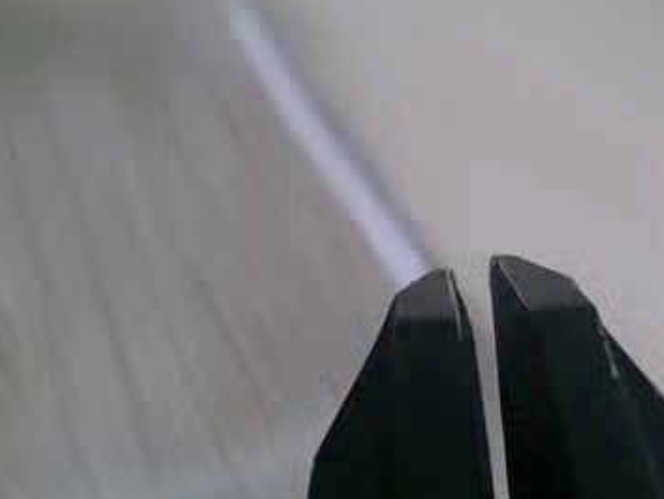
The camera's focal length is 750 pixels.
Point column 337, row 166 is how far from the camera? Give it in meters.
0.234 meters.
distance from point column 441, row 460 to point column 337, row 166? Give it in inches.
Estimated: 7.0 inches.
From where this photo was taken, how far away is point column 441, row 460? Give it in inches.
Roughly 2.4 inches from the viewpoint.
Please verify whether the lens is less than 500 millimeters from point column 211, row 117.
yes
